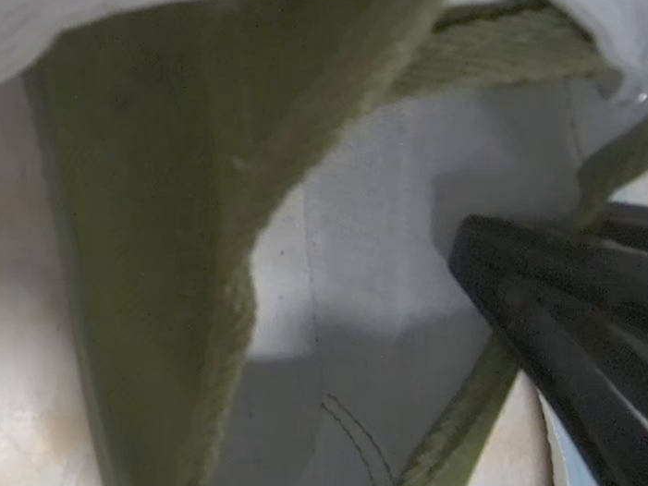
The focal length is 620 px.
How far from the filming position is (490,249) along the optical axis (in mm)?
141

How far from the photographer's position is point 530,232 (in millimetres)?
137

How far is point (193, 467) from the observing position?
0.092 m

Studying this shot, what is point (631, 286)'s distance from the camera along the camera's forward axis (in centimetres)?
12.3

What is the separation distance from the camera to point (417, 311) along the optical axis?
15.6 centimetres

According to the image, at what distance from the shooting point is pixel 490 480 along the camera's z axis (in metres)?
0.275

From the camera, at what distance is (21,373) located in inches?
5.02

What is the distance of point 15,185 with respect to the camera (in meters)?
0.117
